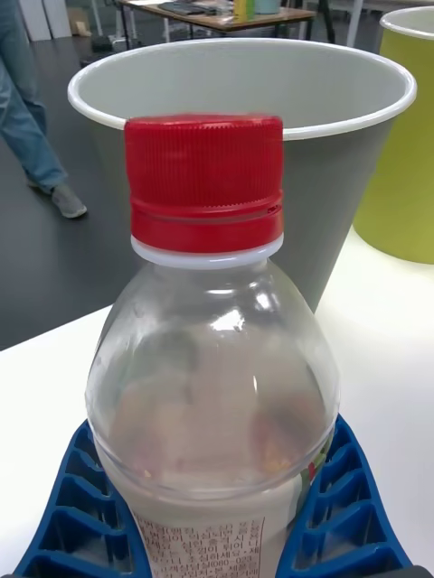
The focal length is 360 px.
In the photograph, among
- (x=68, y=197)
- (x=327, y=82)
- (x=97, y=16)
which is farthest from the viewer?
(x=97, y=16)

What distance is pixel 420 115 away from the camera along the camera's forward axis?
0.330 m

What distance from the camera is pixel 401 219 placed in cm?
41.2

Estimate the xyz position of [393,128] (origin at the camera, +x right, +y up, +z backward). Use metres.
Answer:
(0.182, 0.166, -0.359)

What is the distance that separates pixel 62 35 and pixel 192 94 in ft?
18.326

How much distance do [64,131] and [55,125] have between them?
0.463ft

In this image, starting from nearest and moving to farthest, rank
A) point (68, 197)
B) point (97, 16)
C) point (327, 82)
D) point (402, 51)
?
point (327, 82) → point (402, 51) → point (68, 197) → point (97, 16)

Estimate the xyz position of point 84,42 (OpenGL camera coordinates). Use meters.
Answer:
(-1.632, 3.092, -4.377)

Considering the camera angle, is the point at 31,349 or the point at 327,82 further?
the point at 31,349

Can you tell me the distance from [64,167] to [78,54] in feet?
9.197

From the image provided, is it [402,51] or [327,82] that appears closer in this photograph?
[327,82]

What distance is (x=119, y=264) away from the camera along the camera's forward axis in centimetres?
159.6

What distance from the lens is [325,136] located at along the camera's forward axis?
0.161m

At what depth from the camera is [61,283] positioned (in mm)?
1506

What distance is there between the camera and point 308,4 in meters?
3.105

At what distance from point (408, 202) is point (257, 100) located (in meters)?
0.207

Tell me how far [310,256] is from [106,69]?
0.653 feet

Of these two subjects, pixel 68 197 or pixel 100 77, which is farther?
pixel 68 197

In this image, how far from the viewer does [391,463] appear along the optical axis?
272mm

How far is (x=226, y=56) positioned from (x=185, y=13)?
264.9 cm

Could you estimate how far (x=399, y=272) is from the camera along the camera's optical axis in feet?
1.408

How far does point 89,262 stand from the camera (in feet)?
5.262

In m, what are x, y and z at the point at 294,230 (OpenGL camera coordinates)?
(0.046, 0.035, -0.207)
